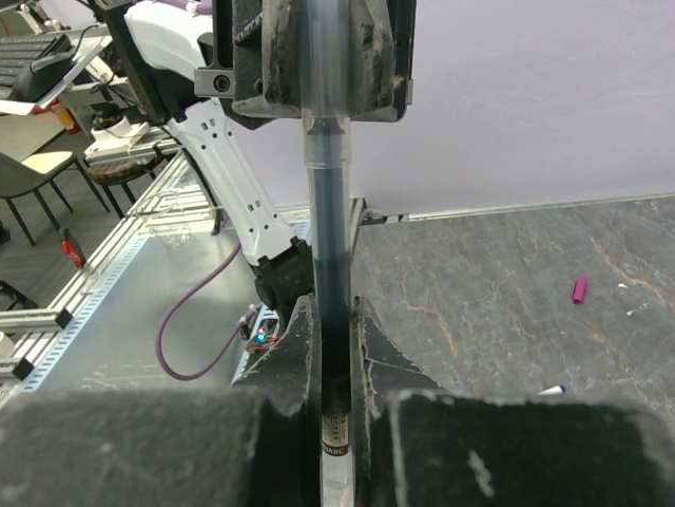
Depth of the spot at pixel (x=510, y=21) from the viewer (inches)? The range from the camera to the spot at pixel (x=510, y=21) is 25.3 inches.
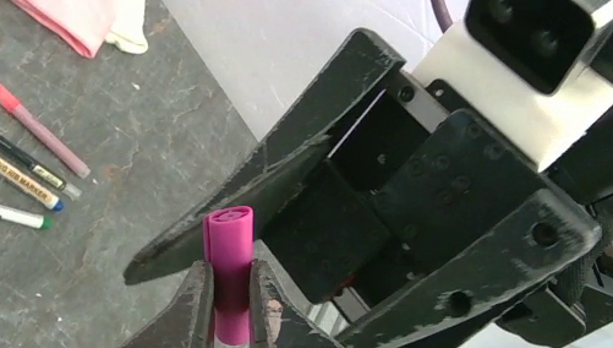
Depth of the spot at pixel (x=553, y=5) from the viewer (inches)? The range from the camera to the spot at pixel (x=553, y=5) is 6.6 inches.
